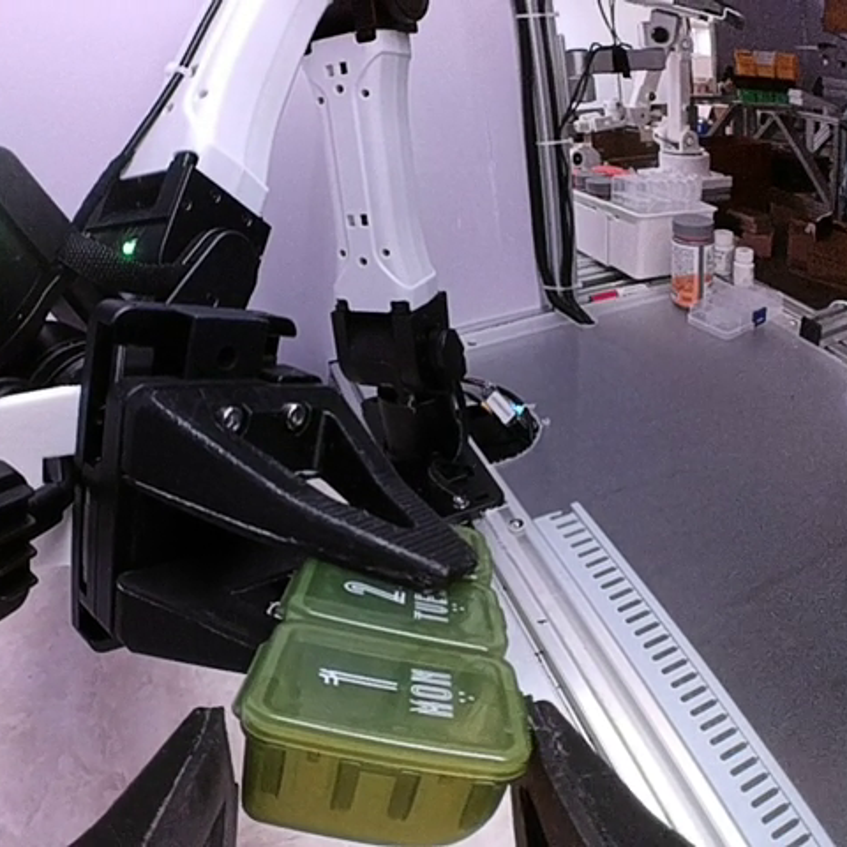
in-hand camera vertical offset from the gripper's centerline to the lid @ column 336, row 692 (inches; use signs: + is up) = 0.7
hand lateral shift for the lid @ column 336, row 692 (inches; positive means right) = -0.2
